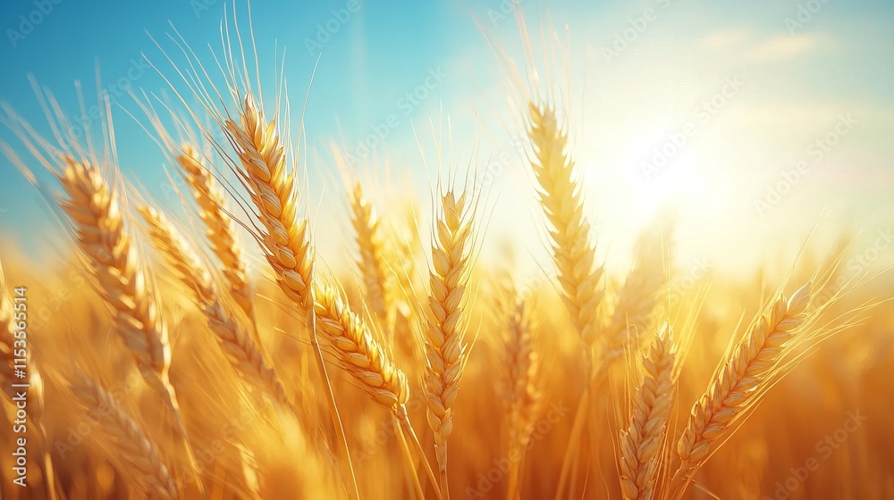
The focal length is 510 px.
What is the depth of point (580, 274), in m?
0.191
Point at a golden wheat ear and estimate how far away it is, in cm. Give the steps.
Position in the image: (565, 220)
Opposite edges: (540, 105), (592, 343)
Apparent size = sqrt((592 - 540)^2 + (343 - 105)^2) = 244 px
True size ≈ 9.3 cm
Depth = focal length * true size / apparent size = 510 * 9.3 / 244 = 19.4 cm
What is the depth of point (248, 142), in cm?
15.5
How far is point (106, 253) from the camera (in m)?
0.166
